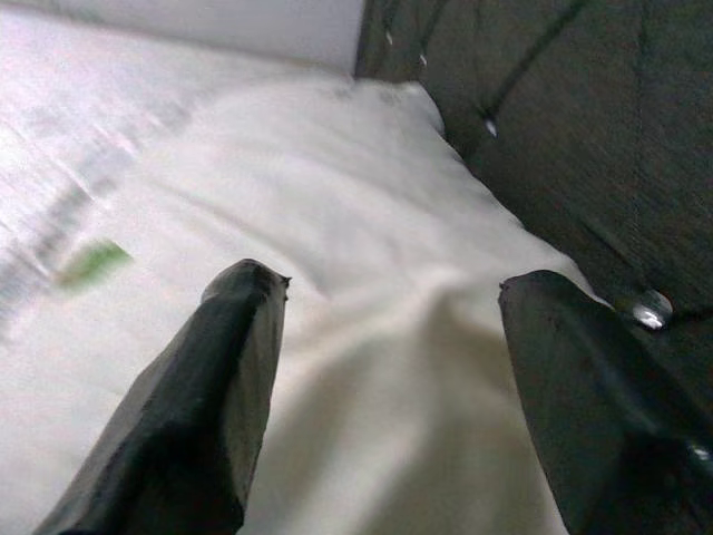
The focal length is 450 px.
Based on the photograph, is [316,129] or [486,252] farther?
[316,129]

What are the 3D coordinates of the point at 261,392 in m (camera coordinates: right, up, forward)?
(-0.016, -0.022, 0.078)

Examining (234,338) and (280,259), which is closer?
(234,338)

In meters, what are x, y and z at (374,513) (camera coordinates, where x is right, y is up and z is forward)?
(0.005, -0.061, 0.110)

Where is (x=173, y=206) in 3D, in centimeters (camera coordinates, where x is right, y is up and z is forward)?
(-9.6, 3.0, 23.8)

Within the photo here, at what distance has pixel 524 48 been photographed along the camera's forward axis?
35.4 centimetres

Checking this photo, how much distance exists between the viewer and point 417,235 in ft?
0.692

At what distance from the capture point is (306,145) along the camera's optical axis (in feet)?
0.951

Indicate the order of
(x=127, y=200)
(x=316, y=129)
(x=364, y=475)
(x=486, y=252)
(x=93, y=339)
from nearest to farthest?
(x=364, y=475), (x=93, y=339), (x=486, y=252), (x=127, y=200), (x=316, y=129)

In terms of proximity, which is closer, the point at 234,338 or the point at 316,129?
the point at 234,338

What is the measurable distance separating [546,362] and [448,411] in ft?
0.158

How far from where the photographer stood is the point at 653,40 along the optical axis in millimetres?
235

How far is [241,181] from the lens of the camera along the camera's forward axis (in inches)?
9.92

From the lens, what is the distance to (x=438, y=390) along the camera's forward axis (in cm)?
12.6

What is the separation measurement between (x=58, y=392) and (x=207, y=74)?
3.208 feet

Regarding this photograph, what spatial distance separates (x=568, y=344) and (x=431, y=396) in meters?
0.059

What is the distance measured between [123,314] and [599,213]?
0.252 m

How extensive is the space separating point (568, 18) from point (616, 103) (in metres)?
0.089

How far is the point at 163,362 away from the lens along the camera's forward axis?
0.064m

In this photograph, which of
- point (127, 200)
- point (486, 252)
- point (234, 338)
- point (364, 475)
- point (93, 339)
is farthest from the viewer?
point (127, 200)

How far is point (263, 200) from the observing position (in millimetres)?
234

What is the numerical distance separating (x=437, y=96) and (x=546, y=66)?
207 mm

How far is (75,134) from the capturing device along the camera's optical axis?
2.054 ft
